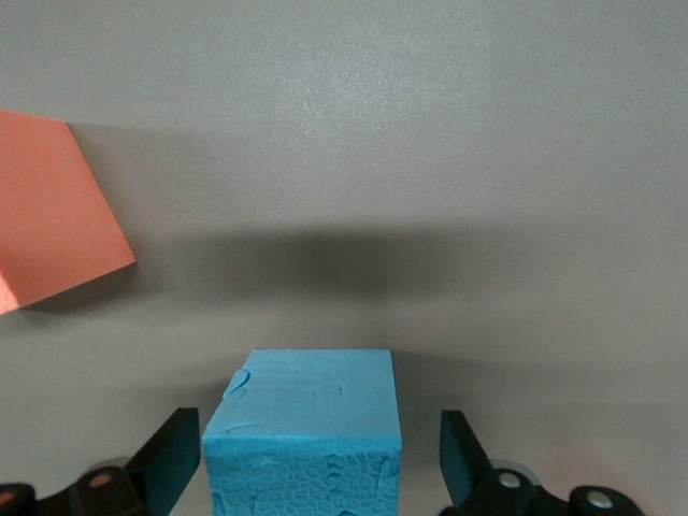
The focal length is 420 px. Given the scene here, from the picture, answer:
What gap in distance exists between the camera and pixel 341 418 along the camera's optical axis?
0.426 feet

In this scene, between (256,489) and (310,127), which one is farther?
(310,127)

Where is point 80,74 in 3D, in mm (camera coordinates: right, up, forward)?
(-101, 71, 156)

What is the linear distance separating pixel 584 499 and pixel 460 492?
0.115ft

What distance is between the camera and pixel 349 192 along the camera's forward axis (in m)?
0.164

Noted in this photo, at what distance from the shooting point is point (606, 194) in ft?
0.533

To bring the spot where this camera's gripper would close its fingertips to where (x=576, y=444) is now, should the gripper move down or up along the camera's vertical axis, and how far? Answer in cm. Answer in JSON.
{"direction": "down", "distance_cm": 2.0}

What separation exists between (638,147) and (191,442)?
197 millimetres

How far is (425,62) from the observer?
15.3 centimetres

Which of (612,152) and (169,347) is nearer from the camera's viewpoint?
(612,152)

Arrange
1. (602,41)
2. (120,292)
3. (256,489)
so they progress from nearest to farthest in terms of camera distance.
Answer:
(256,489) → (602,41) → (120,292)

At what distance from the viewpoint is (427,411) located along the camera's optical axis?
18.5cm

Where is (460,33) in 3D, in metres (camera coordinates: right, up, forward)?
(0.041, 0.083, 0.150)

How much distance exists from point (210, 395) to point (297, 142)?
11.6 cm

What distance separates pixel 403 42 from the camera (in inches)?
5.96

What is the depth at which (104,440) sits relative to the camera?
0.627ft

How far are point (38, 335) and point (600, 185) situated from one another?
24.2cm

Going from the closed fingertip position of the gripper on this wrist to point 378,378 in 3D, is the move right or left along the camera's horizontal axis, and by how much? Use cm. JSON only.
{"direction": "right", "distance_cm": 2.2}

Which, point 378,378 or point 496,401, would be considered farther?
point 496,401

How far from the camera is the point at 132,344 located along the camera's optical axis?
0.180 metres

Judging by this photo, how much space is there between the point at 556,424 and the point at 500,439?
0.026 meters

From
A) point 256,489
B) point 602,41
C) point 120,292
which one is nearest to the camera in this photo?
point 256,489

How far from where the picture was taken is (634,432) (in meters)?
0.186

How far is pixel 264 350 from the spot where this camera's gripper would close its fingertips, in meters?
0.038

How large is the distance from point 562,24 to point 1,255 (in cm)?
19.5

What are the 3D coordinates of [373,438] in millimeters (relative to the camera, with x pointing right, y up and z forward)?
(8, -51, 121)

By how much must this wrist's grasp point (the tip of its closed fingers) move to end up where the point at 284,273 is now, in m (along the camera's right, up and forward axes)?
(-0.016, 0.058, 0.008)
